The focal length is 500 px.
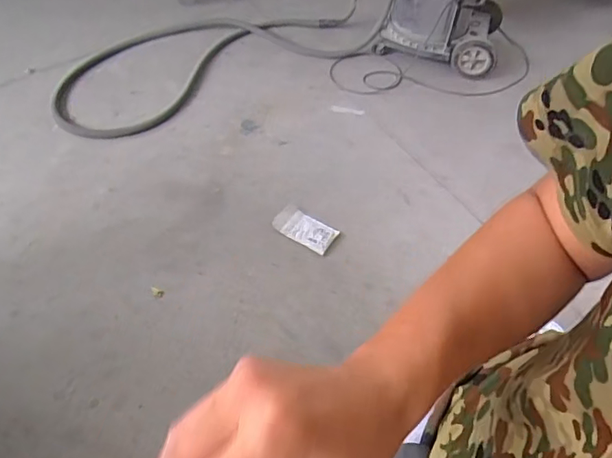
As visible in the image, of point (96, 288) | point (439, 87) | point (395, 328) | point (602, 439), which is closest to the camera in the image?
point (602, 439)

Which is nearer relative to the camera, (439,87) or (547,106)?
(547,106)

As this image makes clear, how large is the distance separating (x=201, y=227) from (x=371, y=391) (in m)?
1.451

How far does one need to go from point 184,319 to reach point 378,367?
1246mm

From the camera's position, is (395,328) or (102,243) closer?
(395,328)

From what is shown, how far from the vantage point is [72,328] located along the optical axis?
4.780 ft

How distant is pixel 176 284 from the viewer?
153.7 cm

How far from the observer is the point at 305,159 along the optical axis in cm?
186.6

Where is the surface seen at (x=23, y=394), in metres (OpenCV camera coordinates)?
(-0.761, 0.446, 1.353)

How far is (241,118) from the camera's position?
1.968 m

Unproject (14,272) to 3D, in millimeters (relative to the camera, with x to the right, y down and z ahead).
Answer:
(-877, 131, 1513)

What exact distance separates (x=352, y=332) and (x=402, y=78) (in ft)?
3.788

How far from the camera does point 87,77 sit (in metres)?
2.057

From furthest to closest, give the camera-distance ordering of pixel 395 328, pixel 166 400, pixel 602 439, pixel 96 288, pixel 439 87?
pixel 439 87 > pixel 96 288 > pixel 166 400 > pixel 395 328 > pixel 602 439

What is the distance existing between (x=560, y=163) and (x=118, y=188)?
1.602 meters

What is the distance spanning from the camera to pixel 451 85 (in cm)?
209.3

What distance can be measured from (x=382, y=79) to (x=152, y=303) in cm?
131.8

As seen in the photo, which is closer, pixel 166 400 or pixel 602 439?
pixel 602 439

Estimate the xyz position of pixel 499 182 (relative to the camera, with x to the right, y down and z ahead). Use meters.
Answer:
(0.703, -0.171, 1.827)

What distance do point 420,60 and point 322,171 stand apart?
702 millimetres

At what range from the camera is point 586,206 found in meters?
0.319

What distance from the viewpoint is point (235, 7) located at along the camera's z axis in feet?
7.923

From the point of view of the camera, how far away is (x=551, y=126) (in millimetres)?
331
